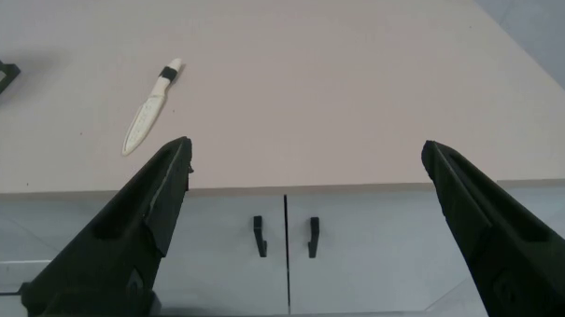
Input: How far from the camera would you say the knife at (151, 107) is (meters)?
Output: 0.453
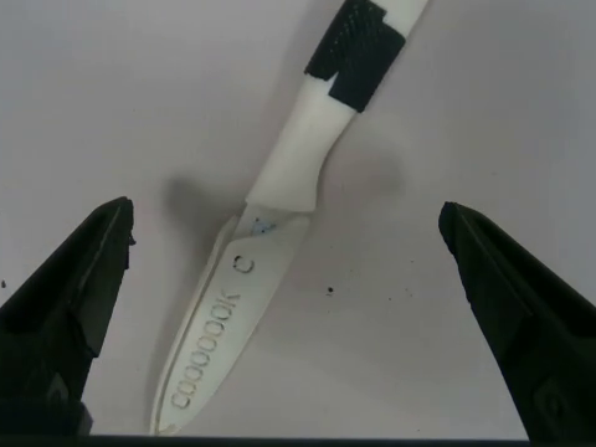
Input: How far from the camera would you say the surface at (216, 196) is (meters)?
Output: 0.147
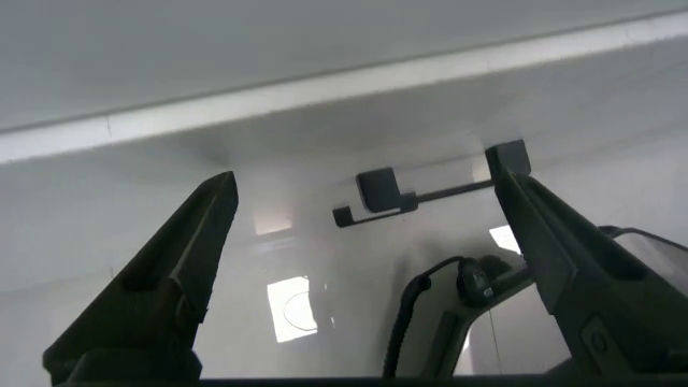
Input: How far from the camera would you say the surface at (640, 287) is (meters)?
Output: 0.075
